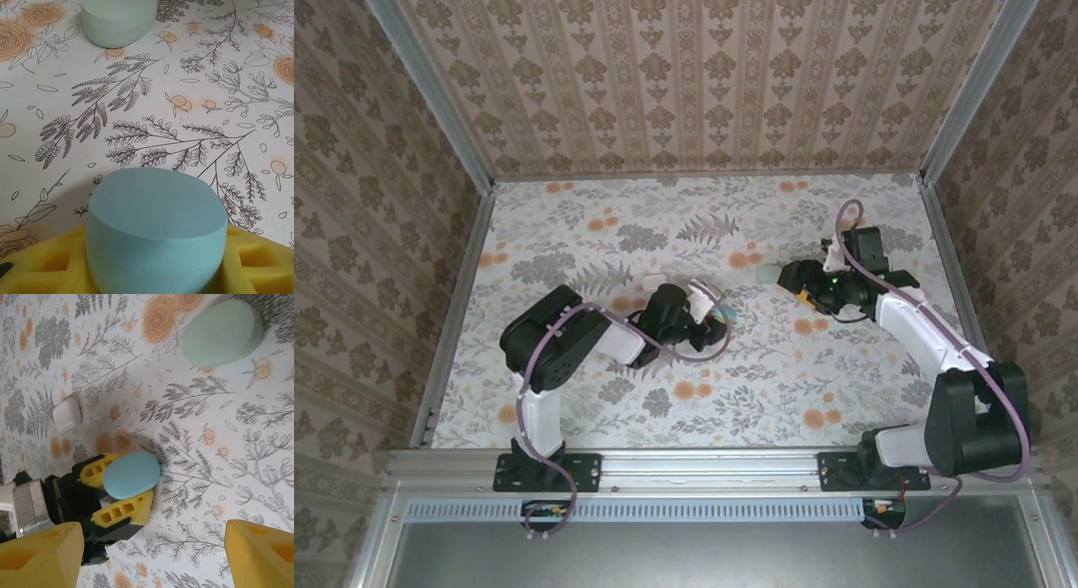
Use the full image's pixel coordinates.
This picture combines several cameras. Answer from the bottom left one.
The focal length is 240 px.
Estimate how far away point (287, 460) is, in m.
0.173
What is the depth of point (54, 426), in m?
0.421
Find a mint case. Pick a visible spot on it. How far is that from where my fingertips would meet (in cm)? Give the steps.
Where the fingertips would meet: at (154, 531), depth ≈ 9.3 cm
Mint case: at (223, 332), depth ≈ 17.0 cm
Forward = object depth - fingertip depth = 17.0 - 9.3 = 7.7 cm
Right of the fingertips ≈ 5.0 cm
Down from the fingertips ≈ -11.3 cm
Distance = √(forward² + right² + down²) = √(7.7² + 5.0² + (-11.3)²) = 14.6 cm
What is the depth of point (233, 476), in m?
0.202
